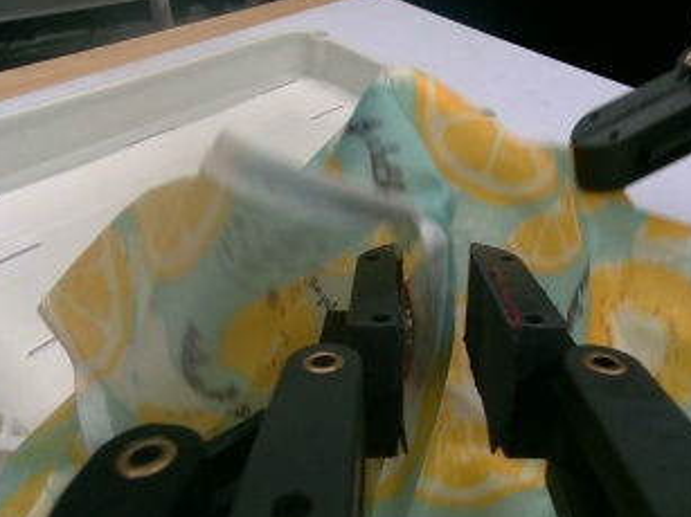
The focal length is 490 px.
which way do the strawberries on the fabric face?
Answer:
There are no strawberries on it, the print is yellow citrus slices.
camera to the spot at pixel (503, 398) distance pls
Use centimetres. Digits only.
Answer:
7.8
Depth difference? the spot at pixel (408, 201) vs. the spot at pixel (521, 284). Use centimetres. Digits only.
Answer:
4.6
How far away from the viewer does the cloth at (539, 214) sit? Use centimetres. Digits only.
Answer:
15.1
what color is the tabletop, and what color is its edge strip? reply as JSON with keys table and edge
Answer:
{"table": "white", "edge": "light brown"}
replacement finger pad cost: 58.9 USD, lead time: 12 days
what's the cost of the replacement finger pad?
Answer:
The replacement finger pad costs 58.9 USD.
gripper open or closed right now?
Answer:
partly open
